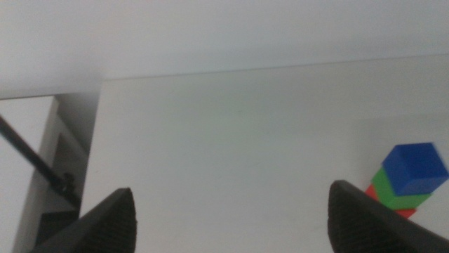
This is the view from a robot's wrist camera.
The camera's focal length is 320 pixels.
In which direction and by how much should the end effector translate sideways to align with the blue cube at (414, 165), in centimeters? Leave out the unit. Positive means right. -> +23.0
